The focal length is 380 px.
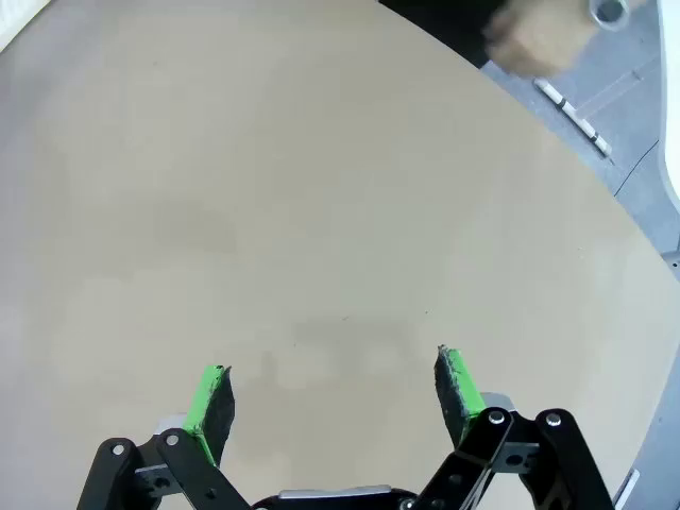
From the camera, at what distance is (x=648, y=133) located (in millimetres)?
1367

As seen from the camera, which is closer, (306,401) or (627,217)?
(306,401)

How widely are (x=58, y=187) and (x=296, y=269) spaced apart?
8.06 inches

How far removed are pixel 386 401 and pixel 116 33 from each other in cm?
39.5

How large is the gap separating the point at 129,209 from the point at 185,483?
233 millimetres

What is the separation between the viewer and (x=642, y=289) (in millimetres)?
333

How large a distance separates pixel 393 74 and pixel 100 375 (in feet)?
1.111

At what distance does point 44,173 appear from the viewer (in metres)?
0.242

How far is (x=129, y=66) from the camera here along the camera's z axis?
26.6 cm

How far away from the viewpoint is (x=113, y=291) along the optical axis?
24.3 centimetres

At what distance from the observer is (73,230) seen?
9.55 inches

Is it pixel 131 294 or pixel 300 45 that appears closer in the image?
pixel 131 294

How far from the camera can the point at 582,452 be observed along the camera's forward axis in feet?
0.243

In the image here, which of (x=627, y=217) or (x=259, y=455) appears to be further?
(x=627, y=217)

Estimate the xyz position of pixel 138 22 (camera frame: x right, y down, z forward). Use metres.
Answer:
(-0.186, -0.223, 0.272)

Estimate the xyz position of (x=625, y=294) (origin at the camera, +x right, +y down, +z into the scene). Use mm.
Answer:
(304, 34, 326)

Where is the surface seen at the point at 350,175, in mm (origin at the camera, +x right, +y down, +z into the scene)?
(9, -66, 285)

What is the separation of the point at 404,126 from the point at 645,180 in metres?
1.681

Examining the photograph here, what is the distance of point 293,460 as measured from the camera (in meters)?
0.248

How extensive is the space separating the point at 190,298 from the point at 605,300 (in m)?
0.375

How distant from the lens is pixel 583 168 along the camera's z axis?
13.15 inches
